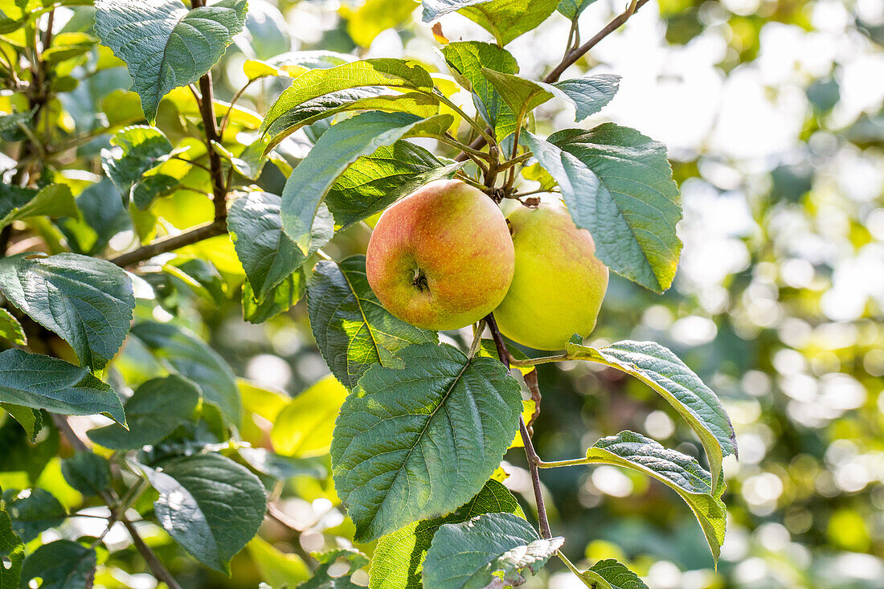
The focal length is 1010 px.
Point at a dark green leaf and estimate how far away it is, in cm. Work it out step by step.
Pixel: (422, 436)
Edge pixels: (347, 507), (501, 363)
Size in the image = √((501 - 347)² + (507 - 363)²) = 211 px
Actual size ≈ 9.5 cm
Distance from the camera = focal length · actual size / size in the image = 1010 · 9.5 / 211 = 45.5 cm
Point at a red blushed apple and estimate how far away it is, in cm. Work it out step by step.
Pixel: (441, 256)
Edge pixels: (390, 311), (491, 200)
Size in the image = √((491 - 390)² + (311 - 200)²) = 150 px
Actual size ≈ 7.1 cm
Distance from the camera = focal length · actual size / size in the image = 1010 · 7.1 / 150 = 47.8 cm
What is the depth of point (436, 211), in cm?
47.4
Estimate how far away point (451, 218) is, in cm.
47.1
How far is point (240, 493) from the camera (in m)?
0.596
